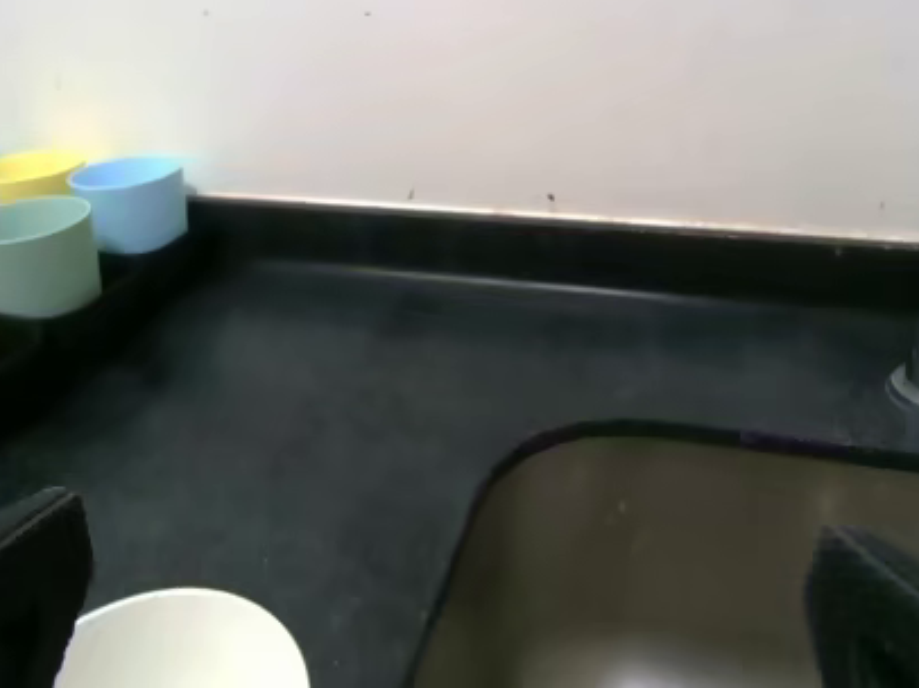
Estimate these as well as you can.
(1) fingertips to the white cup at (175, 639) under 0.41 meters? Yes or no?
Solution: Yes.
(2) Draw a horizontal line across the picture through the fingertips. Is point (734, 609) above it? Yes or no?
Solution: No.
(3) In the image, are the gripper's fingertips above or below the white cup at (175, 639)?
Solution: Above.
